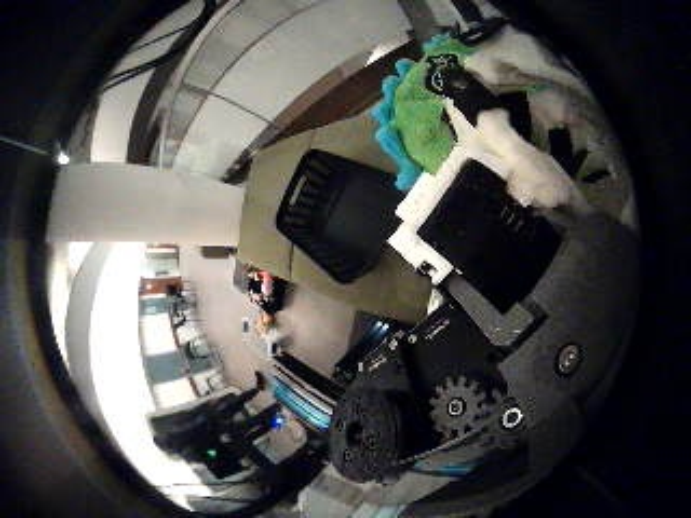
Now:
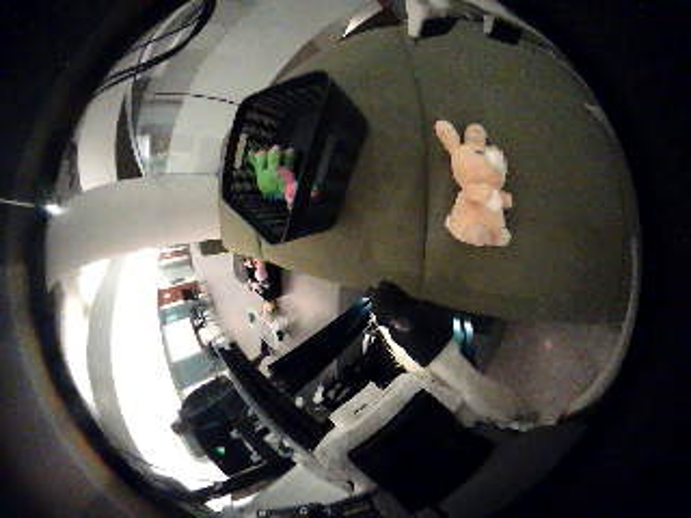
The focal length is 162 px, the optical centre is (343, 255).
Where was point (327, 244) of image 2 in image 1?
[363, 281]
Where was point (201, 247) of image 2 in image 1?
[206, 249]
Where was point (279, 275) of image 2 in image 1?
[283, 291]
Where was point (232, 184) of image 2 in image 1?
[286, 216]
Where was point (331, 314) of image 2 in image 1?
[333, 332]
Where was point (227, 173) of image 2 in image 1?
[283, 205]
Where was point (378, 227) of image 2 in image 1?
[404, 276]
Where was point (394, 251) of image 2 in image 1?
[412, 293]
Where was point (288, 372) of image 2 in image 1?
[348, 367]
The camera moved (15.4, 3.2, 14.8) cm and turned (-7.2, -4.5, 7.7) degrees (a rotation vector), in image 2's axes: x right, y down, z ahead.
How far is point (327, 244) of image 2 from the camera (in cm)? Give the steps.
Match in image 1: (363, 281)
Lens distortion: small
With the camera's turn undone = (363, 281) rotated by (7.2, 4.5, -7.7) degrees = (378, 257)
Shift in x = 378 - 327 = 51 px
Pixels from centre = 378 - 343 = 35 px
Depth = (focal length * move right - pixels from centre * move ahead) / shift = (162 * 15.4 - 35 * 14.8) / 51 = (2494.8 - 518) / 51 = 1976.8 / 51 = 38.8 cm
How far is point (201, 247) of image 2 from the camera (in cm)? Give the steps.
Match in image 1: (206, 249)
Lens distortion: too large to triangulate
Depth by eye ~ 166.0 cm
